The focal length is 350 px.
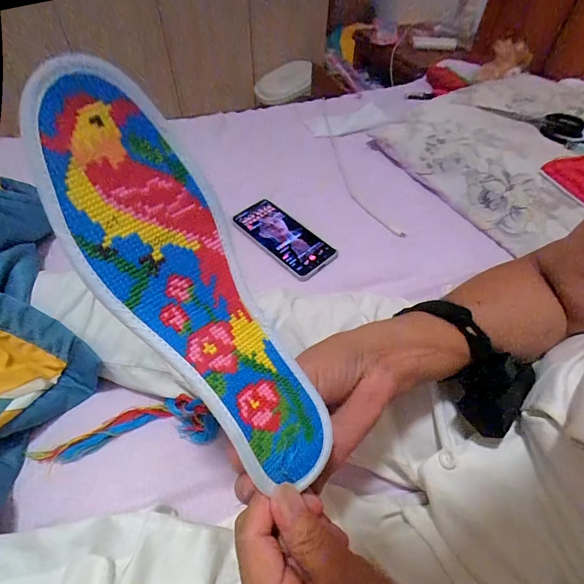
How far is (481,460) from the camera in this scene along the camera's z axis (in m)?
0.274

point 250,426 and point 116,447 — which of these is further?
point 116,447

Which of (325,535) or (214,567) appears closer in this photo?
(325,535)

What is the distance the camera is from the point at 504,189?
56.0cm

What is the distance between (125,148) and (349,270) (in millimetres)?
370

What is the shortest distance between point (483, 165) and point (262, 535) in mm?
621

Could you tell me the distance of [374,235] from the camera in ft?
1.788

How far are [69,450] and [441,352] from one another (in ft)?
1.157

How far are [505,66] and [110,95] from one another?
3.636 ft

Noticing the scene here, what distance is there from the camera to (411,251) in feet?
1.750

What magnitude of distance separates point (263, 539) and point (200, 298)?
126 millimetres

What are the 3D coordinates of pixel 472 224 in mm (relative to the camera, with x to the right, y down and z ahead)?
(292, -109, 567)

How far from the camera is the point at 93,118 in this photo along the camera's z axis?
167 mm

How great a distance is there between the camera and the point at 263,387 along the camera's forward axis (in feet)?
0.643

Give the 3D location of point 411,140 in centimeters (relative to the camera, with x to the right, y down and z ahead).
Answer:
(22.2, -28.0, 64.8)

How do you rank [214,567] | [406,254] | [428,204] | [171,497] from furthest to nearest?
[428,204] > [406,254] > [171,497] > [214,567]

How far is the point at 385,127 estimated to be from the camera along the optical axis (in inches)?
27.45

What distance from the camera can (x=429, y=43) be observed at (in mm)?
1373

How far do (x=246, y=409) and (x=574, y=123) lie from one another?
2.571 feet

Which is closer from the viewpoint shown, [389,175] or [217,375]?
[217,375]

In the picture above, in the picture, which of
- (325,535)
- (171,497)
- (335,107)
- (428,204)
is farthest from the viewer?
(335,107)

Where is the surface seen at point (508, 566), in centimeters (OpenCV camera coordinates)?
(14.6, 18.5, 23.6)

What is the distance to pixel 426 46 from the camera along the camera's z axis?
1356mm
